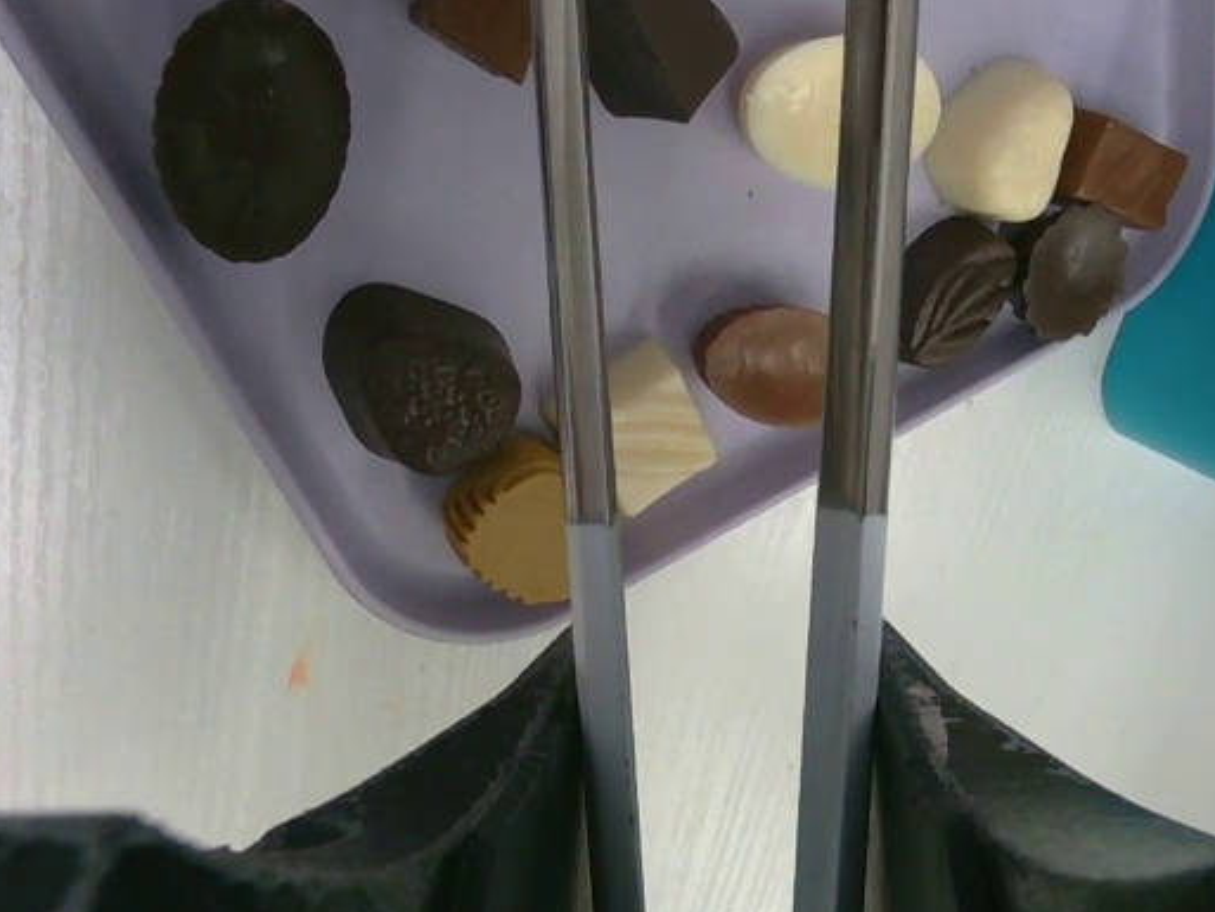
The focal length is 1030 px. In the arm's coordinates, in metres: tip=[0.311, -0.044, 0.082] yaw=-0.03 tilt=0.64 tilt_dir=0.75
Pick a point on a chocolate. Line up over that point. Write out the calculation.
Chocolate: pixel (768, 361)
Where the gripper would land: (571, 455)
Error right in the picture ≈ 0.036 m
Error up in the picture ≈ 0.018 m
Picture right, in the arm's axes = (cos(yaw), sin(yaw)) = (cos(-0.03), sin(-0.03)) = (1.000, -0.030)
Picture up, in the arm's axes = (-sin(yaw), cos(yaw)) = (0.030, 1.000)
Move = error right · picture right + error up · picture up = 0.036 · (1.000, -0.030) + 0.018 · (0.030, 1.000) = (0.037, 0.017) m
Goal = tip + move = (0.311, -0.044) + (0.037, 0.017) = (0.348, -0.027) m
Distance to move = √(0.037² + 0.017²) = 0.041 m
Lined up before moving (within 0.02 m)? 0.041 ≥ 0.02, so no
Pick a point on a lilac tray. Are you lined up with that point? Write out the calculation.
Lilac tray: pixel (81, 17)
Where the gripper would land: (571, 455)
Error right in the picture ≈ -0.064 m
Error up in the picture ≈ 0.081 m
Picture right, in the arm's axes = (cos(yaw), sin(yaw)) = (cos(-0.03), sin(-0.03)) = (1.000, -0.030)
Picture up, in the arm's axes = (-sin(yaw), cos(yaw)) = (0.030, 1.000)
Move = error right · picture right + error up · picture up = -0.064 · (1.000, -0.030) + 0.081 · (0.030, 1.000) = (-0.062, 0.083) m
Goal = tip + move = (0.311, -0.044) + (-0.062, 0.083) = (0.249, 0.039) m
Distance to move = √((-0.062)² + 0.083²) = 0.104 m
Lined up (within 0.02 m)? 0.104 ≥ 0.02, so no
